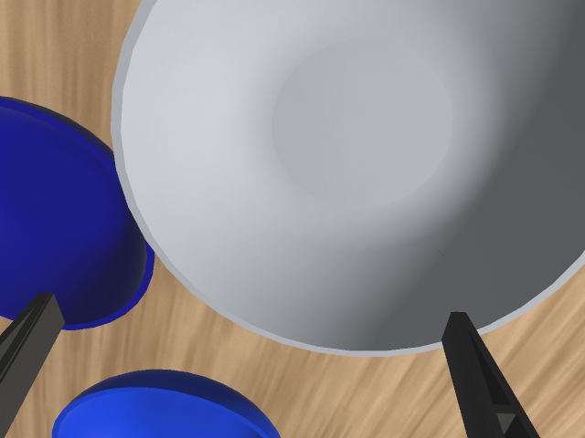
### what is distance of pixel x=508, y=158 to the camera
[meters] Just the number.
0.157

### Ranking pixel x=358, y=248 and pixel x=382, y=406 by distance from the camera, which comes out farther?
pixel x=382, y=406

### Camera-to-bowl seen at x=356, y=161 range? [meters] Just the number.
0.172

